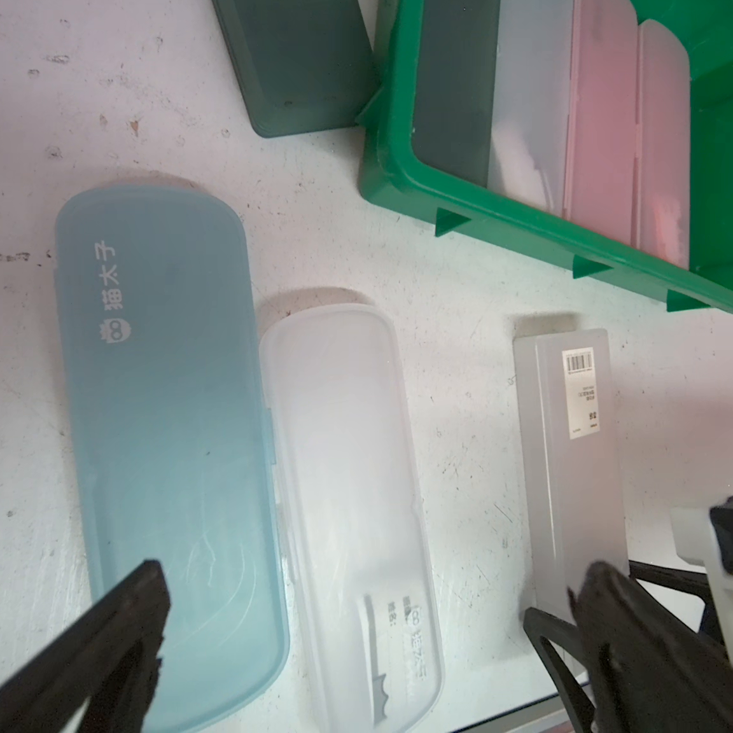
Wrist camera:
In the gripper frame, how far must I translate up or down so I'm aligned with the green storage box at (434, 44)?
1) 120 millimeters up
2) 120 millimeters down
1
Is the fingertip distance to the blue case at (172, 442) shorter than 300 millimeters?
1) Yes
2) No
1
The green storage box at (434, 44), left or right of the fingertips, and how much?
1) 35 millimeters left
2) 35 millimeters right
2
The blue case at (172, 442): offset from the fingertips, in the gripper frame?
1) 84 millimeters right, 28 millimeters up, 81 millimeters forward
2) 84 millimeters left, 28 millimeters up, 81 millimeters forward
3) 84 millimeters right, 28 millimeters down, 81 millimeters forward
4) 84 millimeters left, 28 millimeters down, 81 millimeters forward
4
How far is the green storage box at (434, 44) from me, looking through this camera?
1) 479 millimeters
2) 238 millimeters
2
